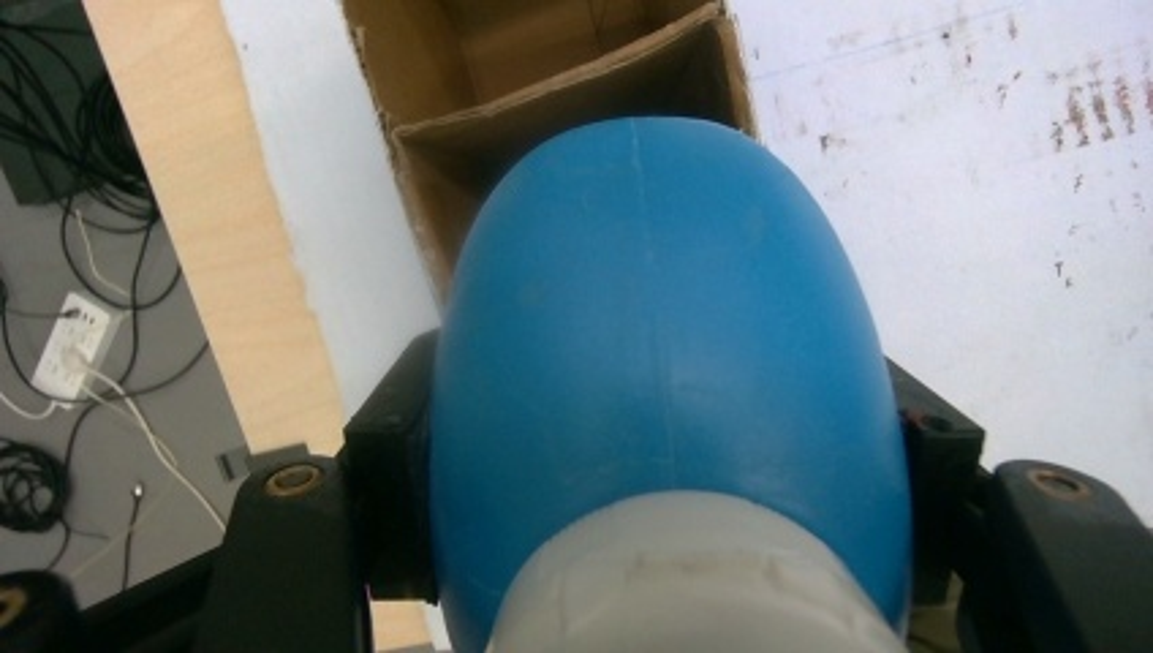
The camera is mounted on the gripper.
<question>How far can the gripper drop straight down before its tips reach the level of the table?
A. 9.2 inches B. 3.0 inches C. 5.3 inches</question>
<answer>A</answer>
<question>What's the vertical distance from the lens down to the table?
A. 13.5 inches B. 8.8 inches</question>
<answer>A</answer>
